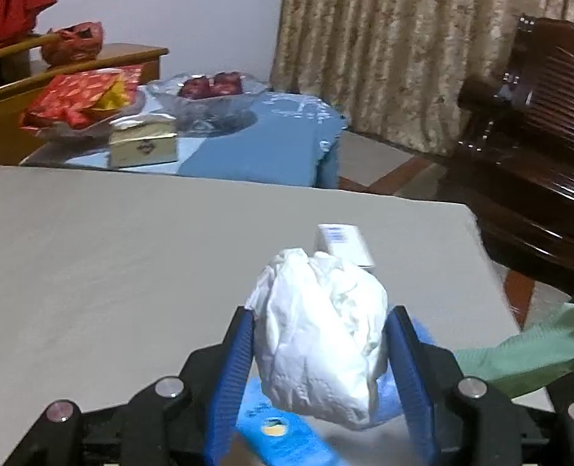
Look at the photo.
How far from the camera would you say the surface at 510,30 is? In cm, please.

approx. 149.4 cm

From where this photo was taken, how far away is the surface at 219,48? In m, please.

approx. 2.084 m

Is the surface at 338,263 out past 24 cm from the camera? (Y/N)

N

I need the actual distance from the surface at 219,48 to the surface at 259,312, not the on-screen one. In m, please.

approx. 2.315 m

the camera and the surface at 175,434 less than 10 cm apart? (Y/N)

Y

